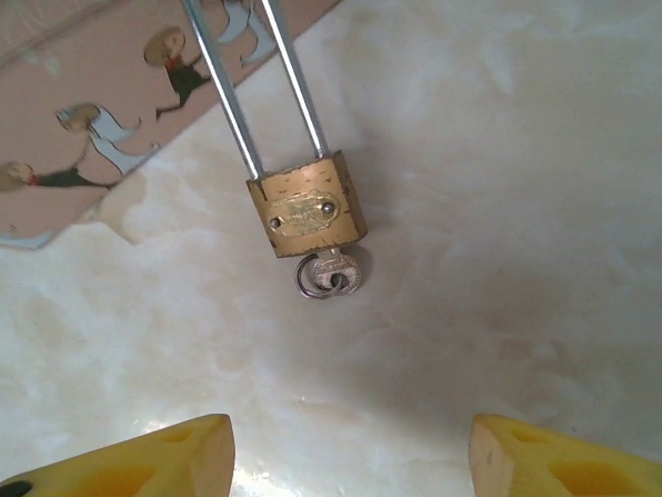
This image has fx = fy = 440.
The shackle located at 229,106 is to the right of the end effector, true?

Nope

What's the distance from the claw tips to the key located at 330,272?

Approximately 0.056 metres

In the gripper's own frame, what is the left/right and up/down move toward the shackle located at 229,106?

Left by 0.029 metres, up by 0.063 metres

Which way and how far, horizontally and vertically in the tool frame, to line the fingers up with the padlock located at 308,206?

Left by 0.012 metres, up by 0.035 metres

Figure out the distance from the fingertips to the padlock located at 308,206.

Approximately 0.062 metres

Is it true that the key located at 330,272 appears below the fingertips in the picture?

Nope

